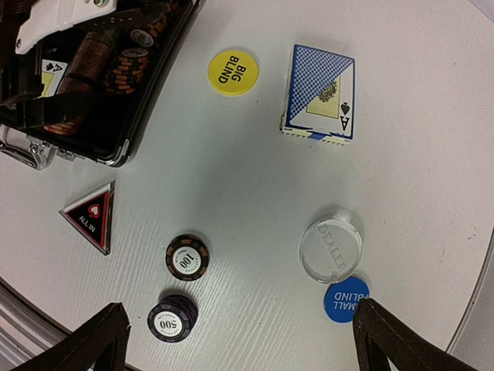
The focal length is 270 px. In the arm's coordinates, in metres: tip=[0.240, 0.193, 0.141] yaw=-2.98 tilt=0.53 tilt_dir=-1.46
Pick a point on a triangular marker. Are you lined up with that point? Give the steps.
Triangular marker: pixel (88, 214)
Spot straight below the gripper: (235, 254)
Offset right in the image: about -0.145 m
Offset up in the image: about 0.038 m
Image right, in the arm's axes = (cos(yaw), sin(yaw)) = (cos(-2.98), sin(-2.98)) = (-0.987, -0.161)
Image up, in the arm's axes = (-sin(yaw), cos(yaw)) = (0.161, -0.987)
Move = offset right * image right + offset up * image up = -0.145 * (-0.987, -0.161) + 0.038 * (0.161, -0.987) = (0.149, -0.014) m
Goal = tip + move = (0.240, 0.193) + (0.149, -0.014) = (0.389, 0.179) m
Distance to move = sqrt(0.149^2 + (-0.014)^2) = 0.150 m
Lined up (within 0.02 m)? 0.150 >= 0.02, so no
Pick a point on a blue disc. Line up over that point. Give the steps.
Blue disc: pixel (342, 297)
Spot straight below the gripper: (235, 254)
Offset right in the image: about 0.104 m
Offset up in the image: about -0.050 m
Image right, in the arm's axes = (cos(yaw), sin(yaw)) = (cos(-2.98), sin(-2.98)) = (-0.987, -0.161)
Image up, in the arm's axes = (-sin(yaw), cos(yaw)) = (0.161, -0.987)
Move = offset right * image right + offset up * image up = 0.104 * (-0.987, -0.161) + (-0.050) * (0.161, -0.987) = (-0.111, 0.033) m
Goal = tip + move = (0.240, 0.193) + (-0.111, 0.033) = (0.129, 0.226) m
Distance to move = sqrt((-0.111)^2 + 0.033^2) = 0.116 m
Lined up to begin with (within 0.02 m)? 0.116 >= 0.02, so no
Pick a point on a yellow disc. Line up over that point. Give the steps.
Yellow disc: pixel (234, 69)
Spot straight below the gripper: (235, 254)
Offset right in the image: about 0.002 m
Offset up in the image: about 0.177 m
Image right, in the arm's axes = (cos(yaw), sin(yaw)) = (cos(-2.98), sin(-2.98)) = (-0.987, -0.161)
Image up, in the arm's axes = (-sin(yaw), cos(yaw)) = (0.161, -0.987)
Move = offset right * image right + offset up * image up = 0.002 * (-0.987, -0.161) + 0.177 * (0.161, -0.987) = (0.027, -0.175) m
Goal = tip + move = (0.240, 0.193) + (0.027, -0.175) = (0.267, 0.018) m
Distance to move = sqrt(0.027^2 + (-0.175)^2) = 0.177 m
Lined up to begin with (within 0.02 m)? 0.177 >= 0.02, so no
